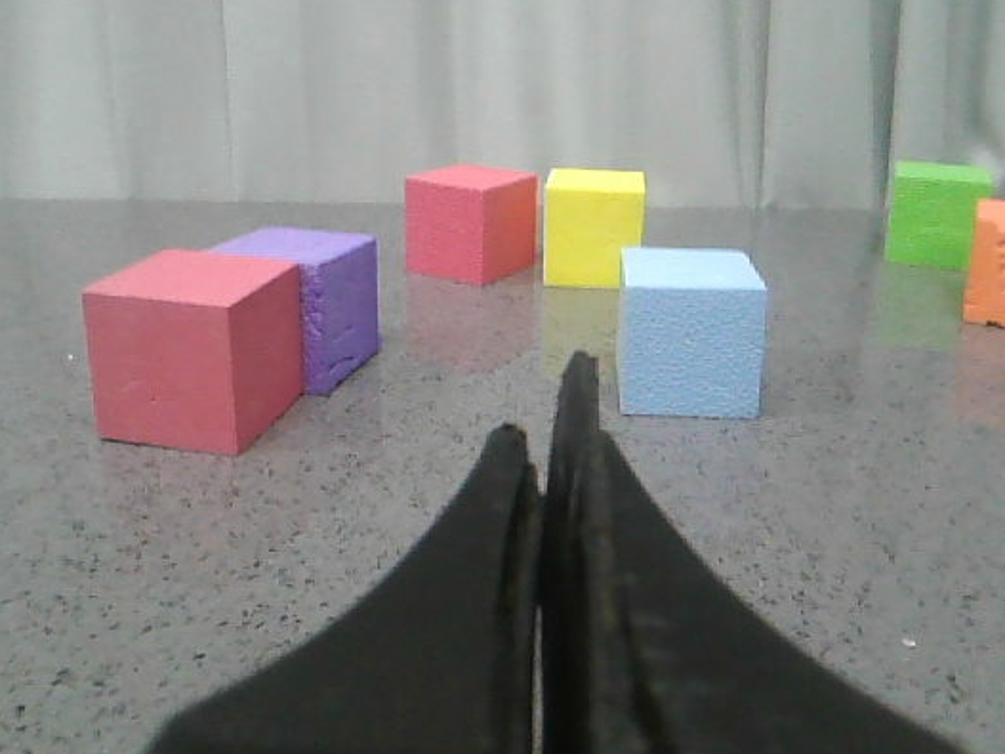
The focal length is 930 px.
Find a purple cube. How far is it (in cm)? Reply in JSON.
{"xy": [336, 262], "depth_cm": 41.5}
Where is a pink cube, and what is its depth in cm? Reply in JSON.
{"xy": [471, 214], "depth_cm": 56.3}
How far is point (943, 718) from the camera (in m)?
0.240
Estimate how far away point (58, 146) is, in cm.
75.7
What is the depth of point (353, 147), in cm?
77.1
